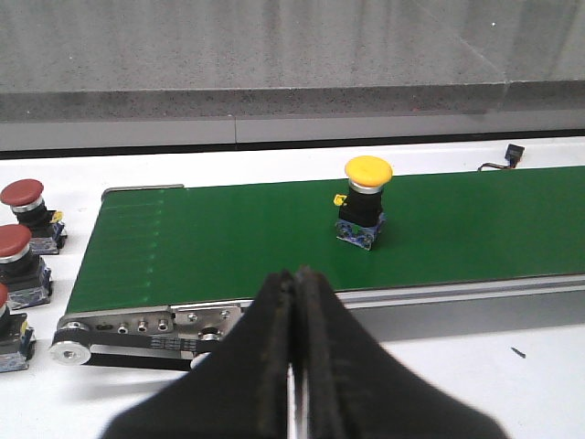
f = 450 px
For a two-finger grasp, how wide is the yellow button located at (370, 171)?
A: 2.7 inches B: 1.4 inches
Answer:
B
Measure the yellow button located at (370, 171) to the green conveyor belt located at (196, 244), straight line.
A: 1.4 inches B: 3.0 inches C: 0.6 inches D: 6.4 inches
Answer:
D
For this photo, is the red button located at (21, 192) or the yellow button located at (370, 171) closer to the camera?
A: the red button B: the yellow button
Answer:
B
